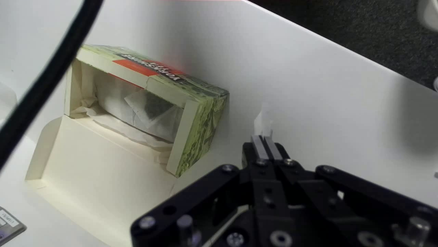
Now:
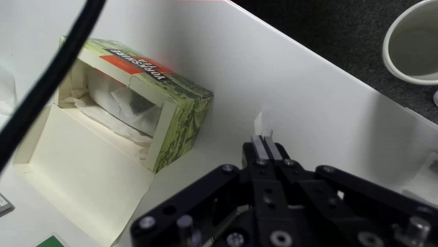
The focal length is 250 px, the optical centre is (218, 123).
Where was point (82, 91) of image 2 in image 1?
[92, 100]
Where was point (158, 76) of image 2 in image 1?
[174, 77]
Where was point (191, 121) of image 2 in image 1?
[210, 121]
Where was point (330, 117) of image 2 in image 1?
[351, 105]
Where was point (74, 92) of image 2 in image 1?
[84, 101]
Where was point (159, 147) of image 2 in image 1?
[182, 149]
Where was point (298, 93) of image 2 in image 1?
[317, 83]
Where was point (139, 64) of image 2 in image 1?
[153, 67]
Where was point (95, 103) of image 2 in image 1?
[106, 112]
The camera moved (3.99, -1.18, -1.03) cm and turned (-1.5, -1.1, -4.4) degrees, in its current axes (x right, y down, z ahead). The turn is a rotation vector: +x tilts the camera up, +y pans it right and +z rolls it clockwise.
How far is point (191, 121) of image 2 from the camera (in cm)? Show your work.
Same point in image 1: (210, 121)
Lens distortion: small
Without the rotation = (210, 121) rotated by (1.5, 1.1, 4.4) degrees = (215, 114)
Shift in x = 215 − 191 = 24 px
Pixels from centre = 215 − 218 = -3 px
Depth = (focal length × move right − pixels from centre × move ahead) ÷ shift = (250 × 3.99 − (-3) × (-1.03)) ÷ 24 = (997.5 − 3.09) ÷ 24 = 994.41 ÷ 24 = 41.4 cm
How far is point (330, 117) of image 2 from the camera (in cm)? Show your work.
Same point in image 1: (351, 105)
Lens distortion: small
Without the rotation = (351, 105) rotated by (1.5, 1.1, 4.4) degrees = (359, 109)
Shift in x = 359 − 330 = 29 px
Pixels from centre = 359 − 218 = 141 px
Depth = (focal length × move right − pixels from centre × move ahead) ÷ shift = (250 × 3.99 − 141 × (-1.03)) ÷ 29 = (997.5 − (-145.23)) ÷ 29 = 1142.73 ÷ 29 = 39.4 cm
